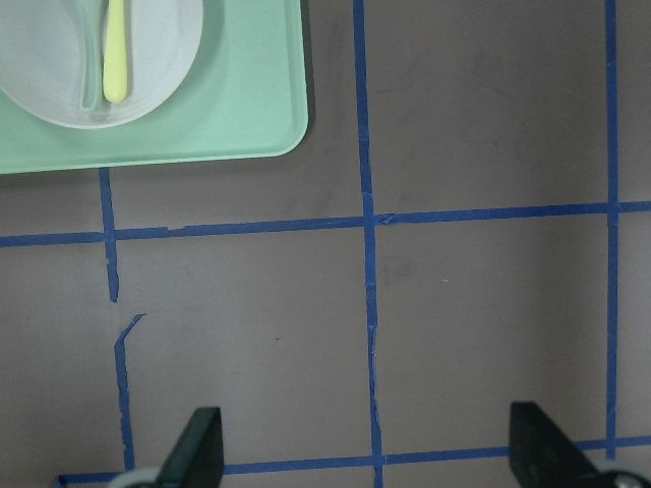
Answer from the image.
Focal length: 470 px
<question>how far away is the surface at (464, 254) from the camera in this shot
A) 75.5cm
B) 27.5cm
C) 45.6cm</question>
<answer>C</answer>
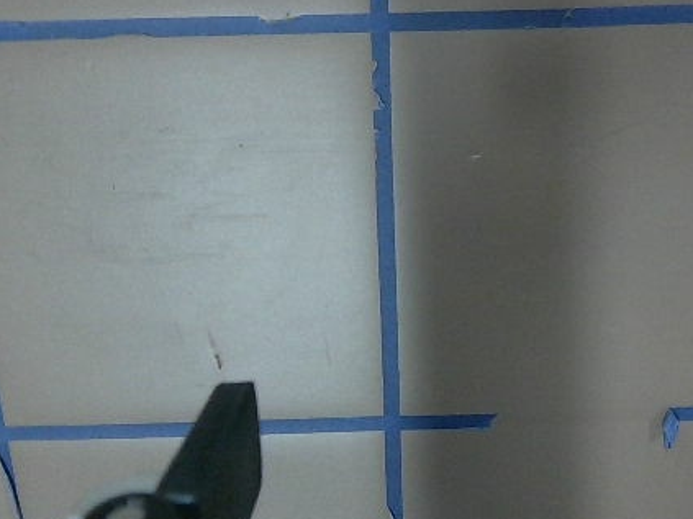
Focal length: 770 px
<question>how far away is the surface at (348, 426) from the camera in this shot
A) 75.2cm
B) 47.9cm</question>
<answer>B</answer>
